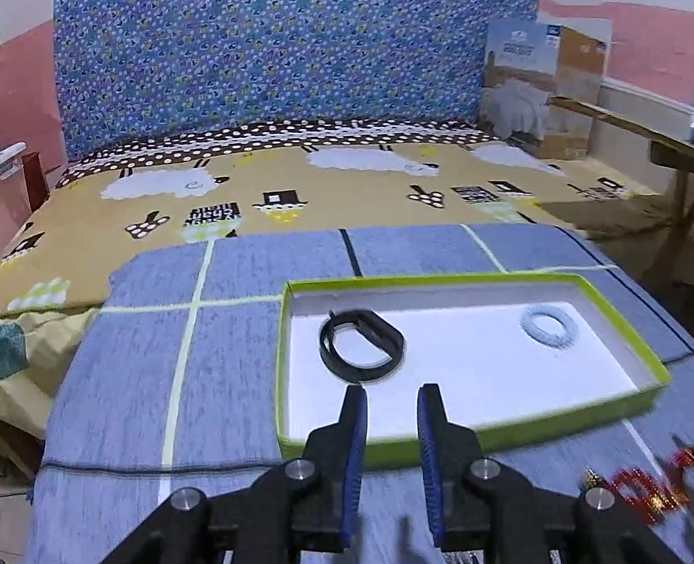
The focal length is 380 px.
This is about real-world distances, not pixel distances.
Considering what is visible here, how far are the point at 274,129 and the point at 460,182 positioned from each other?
71.8cm

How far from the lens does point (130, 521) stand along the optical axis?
0.154 m

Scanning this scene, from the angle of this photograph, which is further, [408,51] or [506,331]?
[408,51]

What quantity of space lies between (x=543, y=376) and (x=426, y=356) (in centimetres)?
9.3

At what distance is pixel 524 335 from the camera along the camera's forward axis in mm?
291

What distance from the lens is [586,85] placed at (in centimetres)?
104.8

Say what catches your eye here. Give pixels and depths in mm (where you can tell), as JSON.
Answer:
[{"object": "blue cloth", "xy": [150, 399], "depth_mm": 231}, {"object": "sheep-print sheet", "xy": [335, 184], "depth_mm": 810}, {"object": "pale blue coil ring", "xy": [526, 328]}, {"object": "green-rimmed white tray", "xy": [508, 378], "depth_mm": 253}, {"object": "cardboard box", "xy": [549, 85], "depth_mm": 1027}, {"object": "black band", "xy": [390, 334]}]

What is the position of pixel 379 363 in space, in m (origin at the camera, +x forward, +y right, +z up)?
(0.253, 0.022, -0.055)

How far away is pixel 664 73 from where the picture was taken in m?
0.845

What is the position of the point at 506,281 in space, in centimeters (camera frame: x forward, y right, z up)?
(31.8, 14.3, 0.2)

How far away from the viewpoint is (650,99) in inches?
36.65

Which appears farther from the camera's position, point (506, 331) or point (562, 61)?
point (562, 61)

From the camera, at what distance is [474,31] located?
1240 millimetres

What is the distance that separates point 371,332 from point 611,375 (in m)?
0.203

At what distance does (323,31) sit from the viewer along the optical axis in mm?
1141

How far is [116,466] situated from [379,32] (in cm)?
146.5

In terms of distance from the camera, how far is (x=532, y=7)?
1204 millimetres

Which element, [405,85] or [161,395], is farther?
[405,85]
